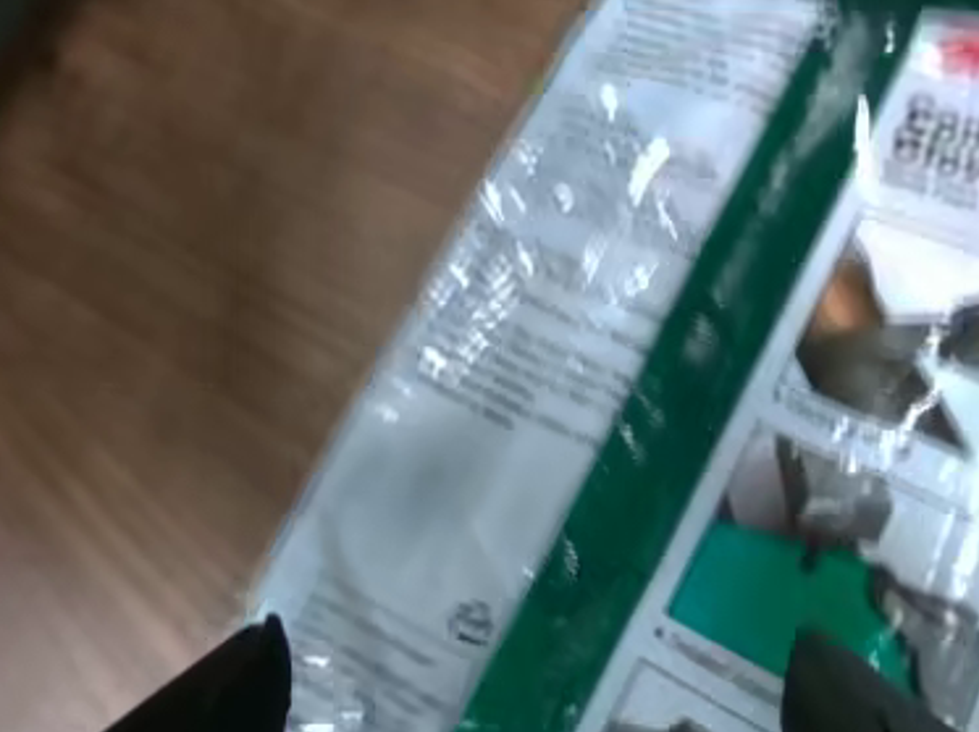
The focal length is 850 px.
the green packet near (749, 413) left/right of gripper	right
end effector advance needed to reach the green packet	68 millimeters
